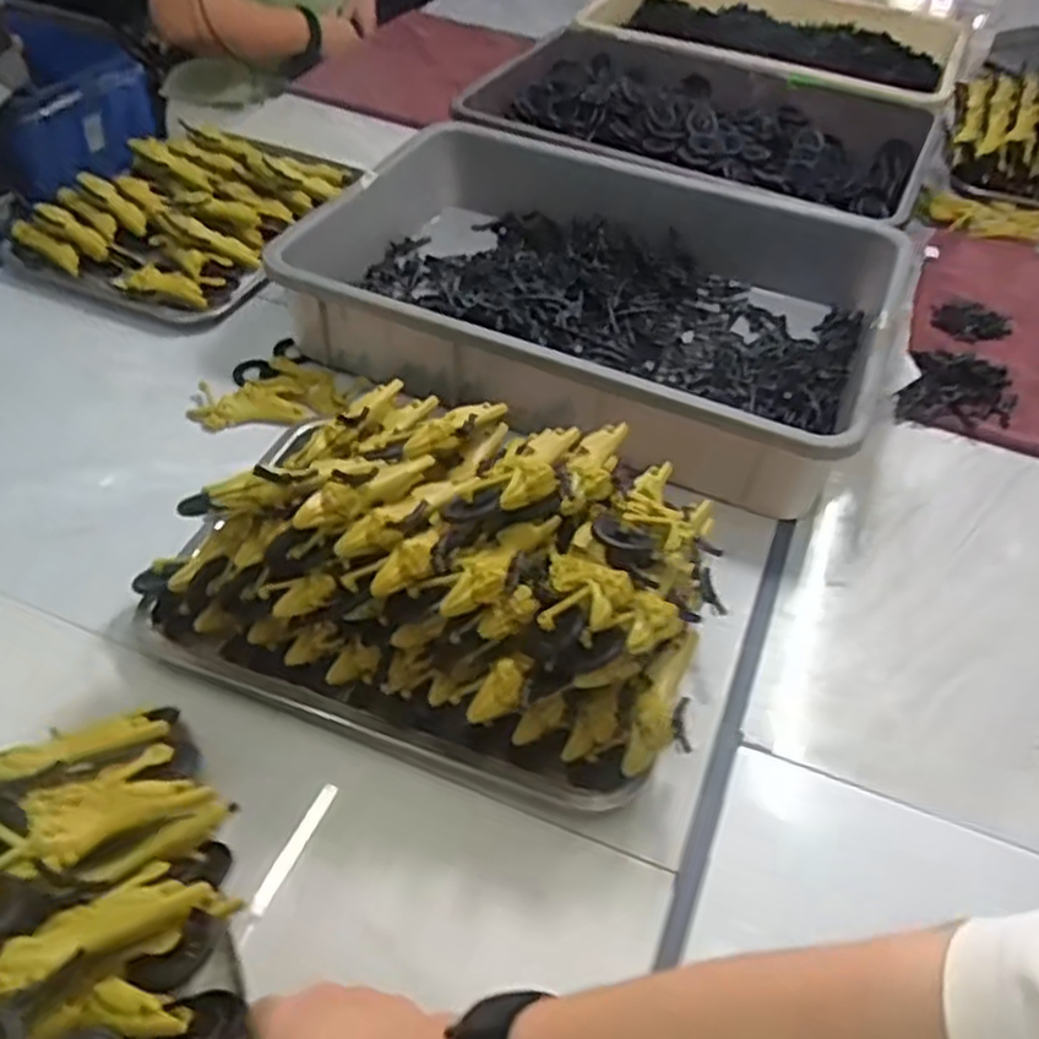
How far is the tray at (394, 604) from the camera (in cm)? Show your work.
Opposite edges: (144, 570), (688, 751)
Real span ≈ 37.6 cm
Apparent span = √((688 - 144)² + (751 - 570)²) = 573 px
Focal length ≈ 900 px
Distance = focal length · real span / apparent span = 900 · 37.6 / 573 = 59.1 cm
